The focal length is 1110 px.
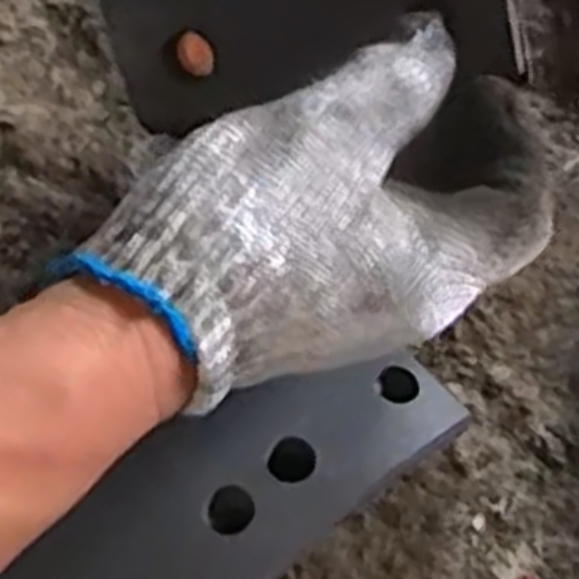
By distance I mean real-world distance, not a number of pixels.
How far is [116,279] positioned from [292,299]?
0.147ft

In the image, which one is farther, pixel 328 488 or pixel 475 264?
pixel 328 488

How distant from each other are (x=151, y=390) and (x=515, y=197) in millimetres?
119

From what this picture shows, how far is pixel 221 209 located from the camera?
0.286 m

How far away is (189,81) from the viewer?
375mm

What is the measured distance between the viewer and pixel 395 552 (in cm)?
39.0

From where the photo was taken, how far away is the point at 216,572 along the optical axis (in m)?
0.360

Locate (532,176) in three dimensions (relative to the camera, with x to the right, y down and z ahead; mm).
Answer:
(71, -33, 322)

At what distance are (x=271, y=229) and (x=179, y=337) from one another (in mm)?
36

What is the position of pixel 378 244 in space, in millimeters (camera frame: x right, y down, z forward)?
(24, -12, 295)

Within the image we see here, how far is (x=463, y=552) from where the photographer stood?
39.1 cm

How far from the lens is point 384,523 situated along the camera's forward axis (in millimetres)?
395

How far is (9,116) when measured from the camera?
1.580 ft

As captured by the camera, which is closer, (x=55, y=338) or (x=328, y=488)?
(x=55, y=338)

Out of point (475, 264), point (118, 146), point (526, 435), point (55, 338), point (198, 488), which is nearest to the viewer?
point (55, 338)

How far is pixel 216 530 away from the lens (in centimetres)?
36.3

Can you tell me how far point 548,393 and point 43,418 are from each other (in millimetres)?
213

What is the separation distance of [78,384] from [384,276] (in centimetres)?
8.5

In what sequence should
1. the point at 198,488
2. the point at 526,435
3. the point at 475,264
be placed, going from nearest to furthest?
the point at 475,264 < the point at 198,488 < the point at 526,435

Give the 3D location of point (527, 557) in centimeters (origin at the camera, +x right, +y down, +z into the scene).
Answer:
(8.6, 9.7, 39.0)

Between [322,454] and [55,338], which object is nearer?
[55,338]

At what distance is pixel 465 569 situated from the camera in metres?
0.388

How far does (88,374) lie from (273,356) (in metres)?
0.051
